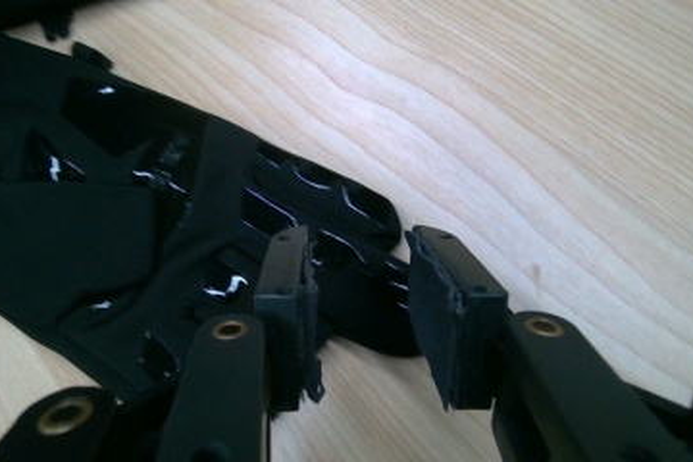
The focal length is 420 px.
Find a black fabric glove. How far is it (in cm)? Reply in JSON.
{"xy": [104, 203], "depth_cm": 14.2}
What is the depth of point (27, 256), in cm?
13.8
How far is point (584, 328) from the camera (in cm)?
12.7
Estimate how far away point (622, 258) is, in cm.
13.1
